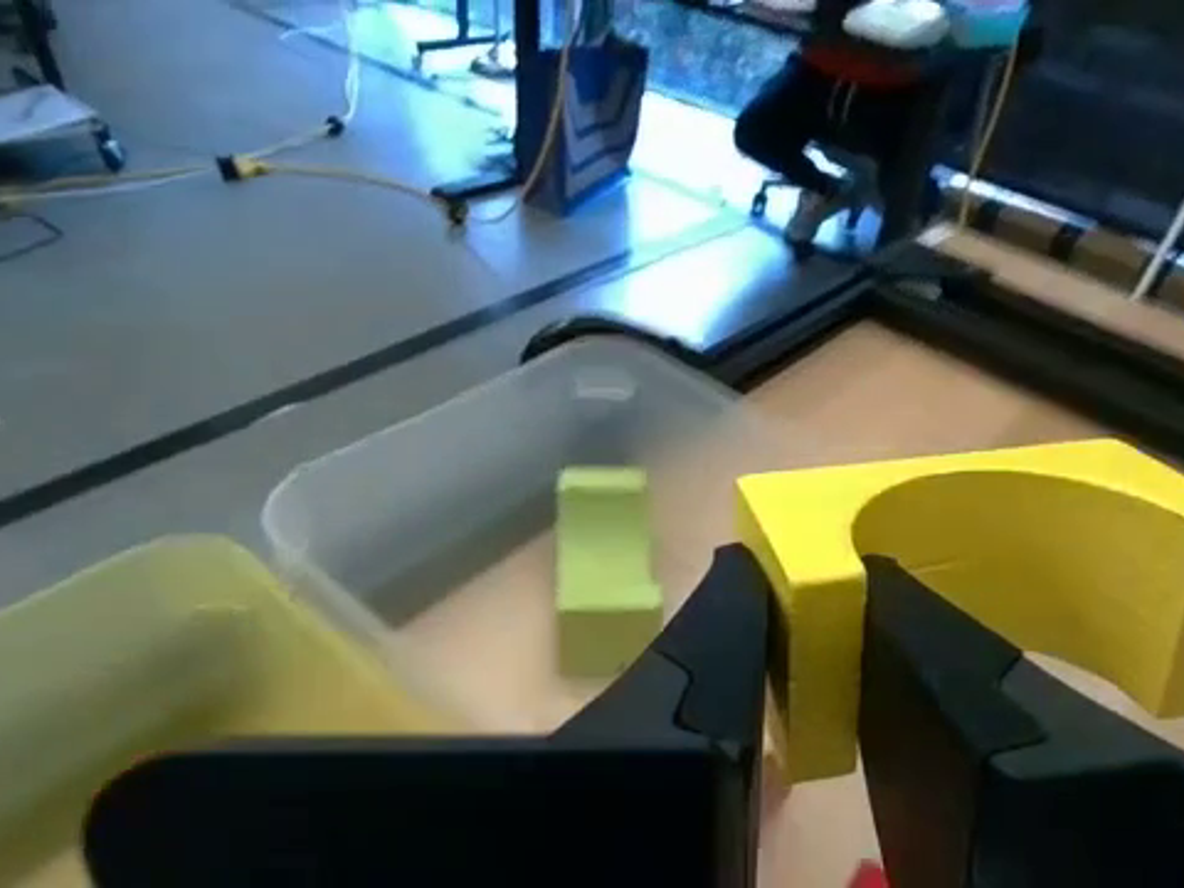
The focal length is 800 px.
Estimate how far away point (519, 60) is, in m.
2.568
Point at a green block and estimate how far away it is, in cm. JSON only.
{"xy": [608, 590], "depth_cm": 22.9}
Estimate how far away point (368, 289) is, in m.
2.117
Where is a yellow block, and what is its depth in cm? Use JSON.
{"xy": [1066, 538], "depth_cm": 11.5}
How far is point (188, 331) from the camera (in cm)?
186.0
